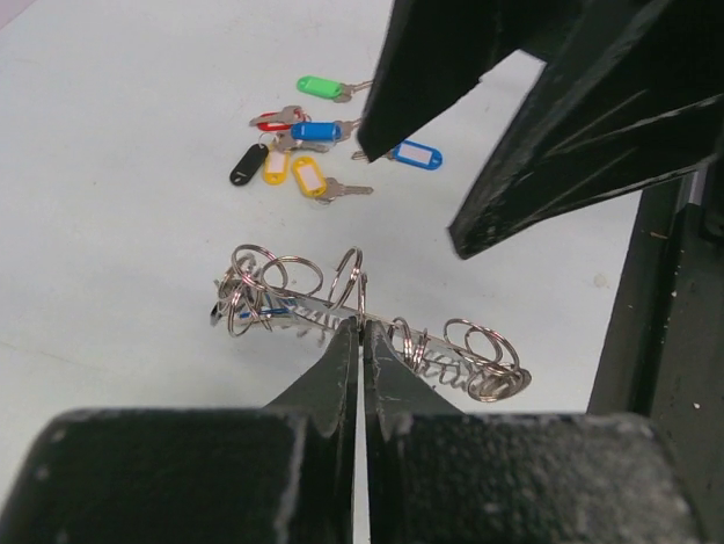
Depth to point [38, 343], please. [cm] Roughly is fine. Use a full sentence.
Point [38, 343] appears at a camera distance of 35 cm.

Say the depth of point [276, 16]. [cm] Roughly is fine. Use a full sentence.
In camera coordinates, point [276, 16] has a depth of 52 cm.

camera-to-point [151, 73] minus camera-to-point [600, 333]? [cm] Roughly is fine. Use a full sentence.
Compared with point [600, 333], point [151, 73] is farther from the lens by 13 cm.

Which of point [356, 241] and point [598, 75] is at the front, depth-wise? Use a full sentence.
Point [356, 241] and point [598, 75] differ in depth, and the closer of them is point [598, 75].

